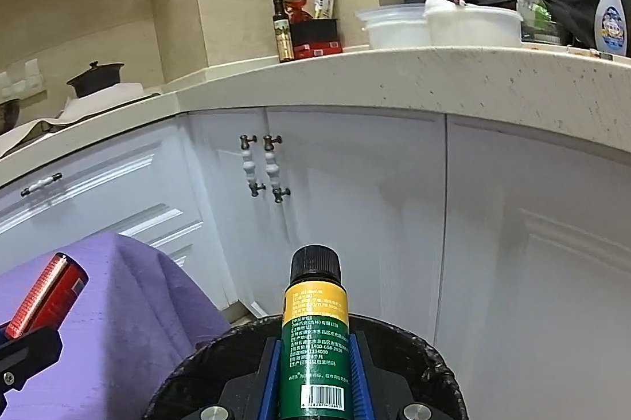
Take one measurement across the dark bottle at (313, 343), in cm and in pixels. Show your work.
True span ≈ 2.1 cm
Edges: (282, 343), (348, 343)
Apparent span = 348 - 282 = 66 px
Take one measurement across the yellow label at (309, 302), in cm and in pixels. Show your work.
True span ≈ 2.1 cm
Edges: (285, 302), (346, 302)
Apparent span = 346 - 285 = 61 px
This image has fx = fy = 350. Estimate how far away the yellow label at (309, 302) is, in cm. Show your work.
Distance from the camera = focal length · true span / apparent span = 350 · 2.1 / 61 = 12.0 cm
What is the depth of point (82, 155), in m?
0.698
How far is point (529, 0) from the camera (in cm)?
49.6
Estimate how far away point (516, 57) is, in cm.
19.4
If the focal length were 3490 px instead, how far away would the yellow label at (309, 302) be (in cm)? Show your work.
Distance from the camera = focal length · true span / apparent span = 3490 · 2.1 / 61 = 120.1 cm
